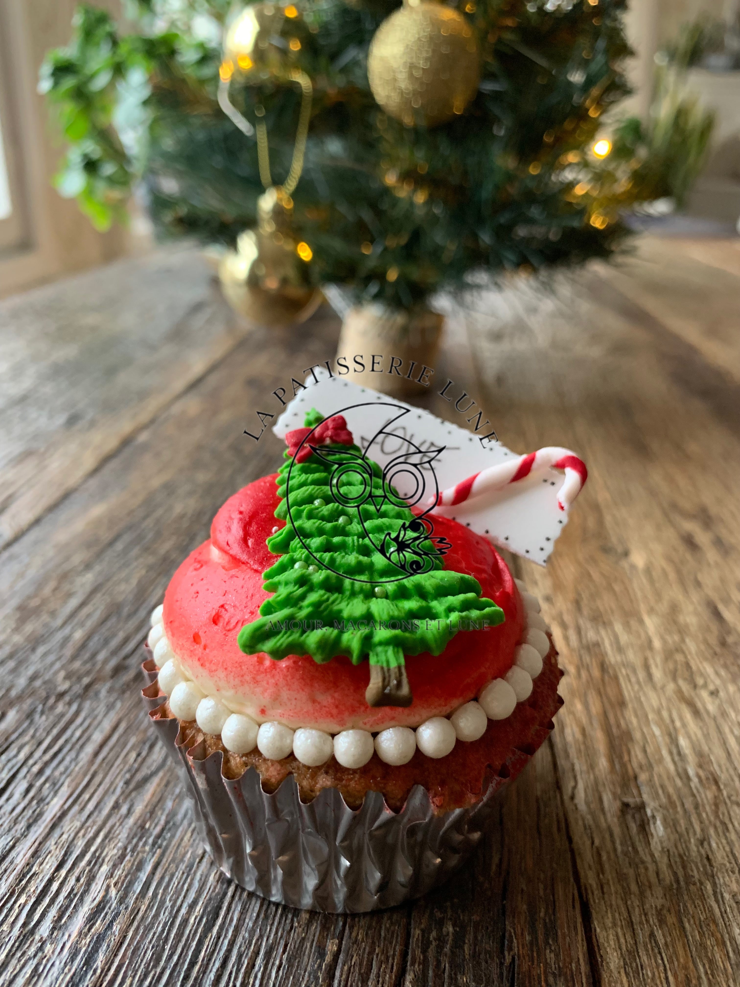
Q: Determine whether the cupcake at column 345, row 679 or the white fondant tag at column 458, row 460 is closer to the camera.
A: Looks like the cupcake.
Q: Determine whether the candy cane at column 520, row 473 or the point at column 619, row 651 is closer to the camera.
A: Looks like the candy cane at column 520, row 473.
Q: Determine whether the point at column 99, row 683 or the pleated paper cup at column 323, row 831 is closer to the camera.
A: Looks like the pleated paper cup at column 323, row 831.
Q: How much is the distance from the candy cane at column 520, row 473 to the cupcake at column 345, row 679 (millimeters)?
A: Best guess: 52 mm.
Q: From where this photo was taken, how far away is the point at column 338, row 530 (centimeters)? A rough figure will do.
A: The camera is 18 cm from the point at column 338, row 530.
